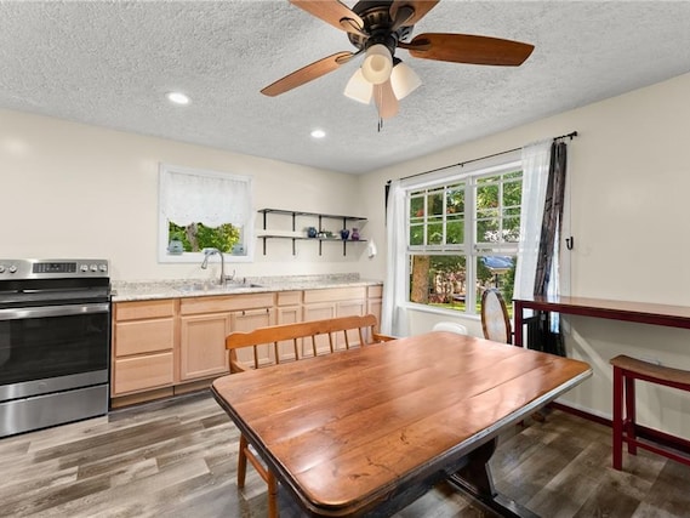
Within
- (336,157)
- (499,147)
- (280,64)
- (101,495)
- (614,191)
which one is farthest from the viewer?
(336,157)

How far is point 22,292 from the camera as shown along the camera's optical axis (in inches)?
99.3

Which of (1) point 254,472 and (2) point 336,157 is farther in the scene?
(2) point 336,157

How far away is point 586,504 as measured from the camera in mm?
1699

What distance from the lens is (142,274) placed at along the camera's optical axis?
318 cm

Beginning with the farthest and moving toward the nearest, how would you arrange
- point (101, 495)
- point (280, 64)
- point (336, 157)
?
point (336, 157) > point (280, 64) > point (101, 495)

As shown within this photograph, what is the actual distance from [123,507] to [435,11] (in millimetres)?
2827

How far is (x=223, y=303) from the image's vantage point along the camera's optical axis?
307cm

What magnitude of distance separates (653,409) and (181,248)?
13.4ft

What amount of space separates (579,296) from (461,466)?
6.00 ft

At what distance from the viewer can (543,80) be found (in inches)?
89.6

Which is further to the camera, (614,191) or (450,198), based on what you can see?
(450,198)

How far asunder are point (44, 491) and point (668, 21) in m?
3.96

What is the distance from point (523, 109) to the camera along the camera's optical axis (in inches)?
107

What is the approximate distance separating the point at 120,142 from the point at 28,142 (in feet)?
2.17

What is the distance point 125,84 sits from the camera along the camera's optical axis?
2222mm

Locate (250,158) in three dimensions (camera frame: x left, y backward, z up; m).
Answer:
(1.11, -3.85, 1.17)

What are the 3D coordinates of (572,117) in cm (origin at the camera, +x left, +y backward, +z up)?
(-180, -275, 113)

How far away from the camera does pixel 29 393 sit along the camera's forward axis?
2.23 metres

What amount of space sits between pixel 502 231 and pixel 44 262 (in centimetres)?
407

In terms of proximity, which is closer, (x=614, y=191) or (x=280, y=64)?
(x=280, y=64)

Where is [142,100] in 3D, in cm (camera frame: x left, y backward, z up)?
(153, -245, 120)

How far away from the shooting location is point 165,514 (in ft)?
5.03
